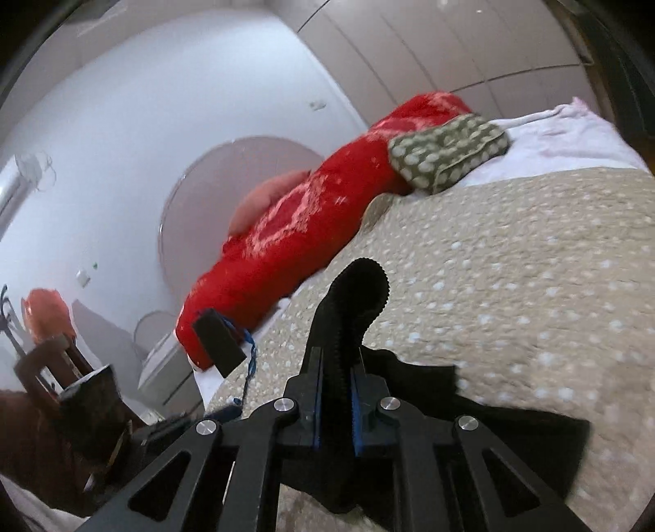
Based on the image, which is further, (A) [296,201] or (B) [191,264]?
(B) [191,264]

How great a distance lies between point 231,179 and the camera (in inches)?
55.93

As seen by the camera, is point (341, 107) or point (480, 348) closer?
point (480, 348)

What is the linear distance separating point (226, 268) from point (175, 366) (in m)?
0.65

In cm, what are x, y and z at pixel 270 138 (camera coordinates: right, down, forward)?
(-41.7, -109.6, 154.4)

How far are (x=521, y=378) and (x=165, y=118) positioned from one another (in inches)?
82.00

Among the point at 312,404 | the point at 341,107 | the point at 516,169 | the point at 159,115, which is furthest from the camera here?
the point at 341,107

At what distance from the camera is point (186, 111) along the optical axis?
124.0 cm

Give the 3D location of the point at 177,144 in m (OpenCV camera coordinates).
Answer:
(-1.009, -0.974, 1.246)

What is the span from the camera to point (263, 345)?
0.51 metres

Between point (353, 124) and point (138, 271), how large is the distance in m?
2.15

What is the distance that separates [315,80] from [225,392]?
2513 mm

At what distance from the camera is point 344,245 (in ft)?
2.15

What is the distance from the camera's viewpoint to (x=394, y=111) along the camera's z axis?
95.7 cm

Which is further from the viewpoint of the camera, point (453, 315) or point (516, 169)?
point (516, 169)

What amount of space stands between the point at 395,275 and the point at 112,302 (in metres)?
1.57

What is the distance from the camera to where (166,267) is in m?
1.24

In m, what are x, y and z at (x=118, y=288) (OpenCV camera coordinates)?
(-1.255, -0.013, 1.126)

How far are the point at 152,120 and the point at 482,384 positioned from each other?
81.66 inches

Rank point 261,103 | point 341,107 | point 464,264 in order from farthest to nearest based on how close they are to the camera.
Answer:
point 341,107
point 261,103
point 464,264

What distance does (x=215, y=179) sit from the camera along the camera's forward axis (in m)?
1.36

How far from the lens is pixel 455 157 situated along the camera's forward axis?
0.56 metres

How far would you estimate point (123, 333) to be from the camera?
3.729 feet
